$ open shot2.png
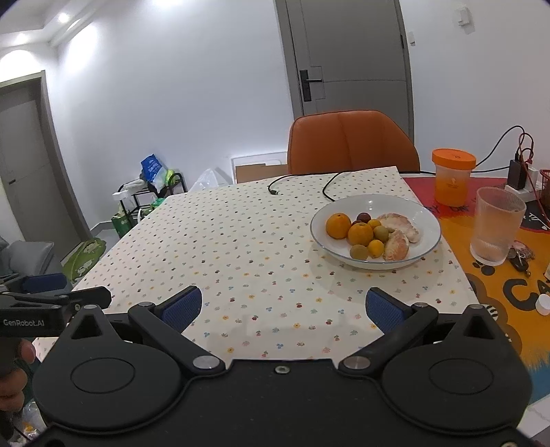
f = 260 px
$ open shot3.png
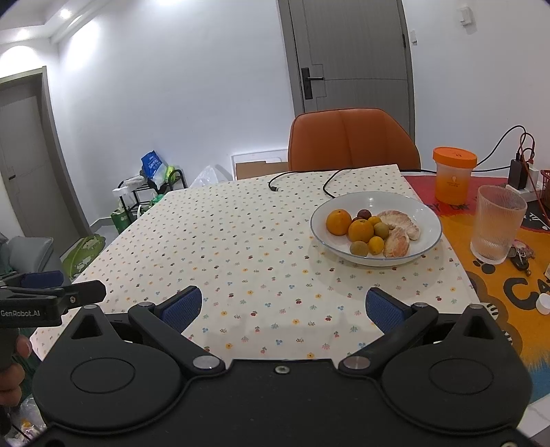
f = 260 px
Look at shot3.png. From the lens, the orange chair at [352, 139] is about 815 mm away.
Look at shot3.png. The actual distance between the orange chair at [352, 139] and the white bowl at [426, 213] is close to 522 mm.
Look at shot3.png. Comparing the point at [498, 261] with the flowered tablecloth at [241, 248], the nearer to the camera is the point at [498, 261].
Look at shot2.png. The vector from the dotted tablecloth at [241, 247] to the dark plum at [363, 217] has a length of 213 mm.
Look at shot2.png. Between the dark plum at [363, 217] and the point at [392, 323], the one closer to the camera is the point at [392, 323].
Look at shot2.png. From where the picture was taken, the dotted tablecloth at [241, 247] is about 441 mm away.
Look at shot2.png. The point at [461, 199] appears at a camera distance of 441 mm.
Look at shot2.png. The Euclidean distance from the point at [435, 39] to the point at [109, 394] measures 1611 mm.
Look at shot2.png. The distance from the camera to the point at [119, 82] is 1629 mm.
